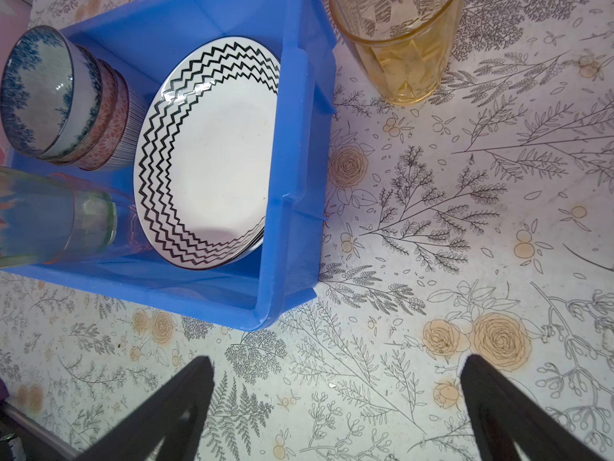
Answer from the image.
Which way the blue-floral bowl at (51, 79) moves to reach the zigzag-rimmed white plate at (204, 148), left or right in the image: right.
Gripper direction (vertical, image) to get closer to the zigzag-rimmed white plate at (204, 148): up.
